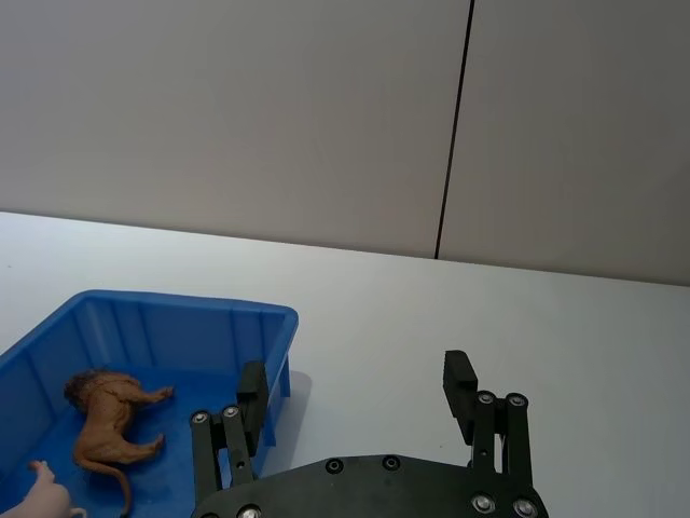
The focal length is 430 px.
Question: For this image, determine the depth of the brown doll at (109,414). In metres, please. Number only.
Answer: 0.282

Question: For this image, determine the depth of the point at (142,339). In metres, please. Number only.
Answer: 0.344

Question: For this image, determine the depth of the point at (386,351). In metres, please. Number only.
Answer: 0.395

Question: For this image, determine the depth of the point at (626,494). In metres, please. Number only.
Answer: 0.280

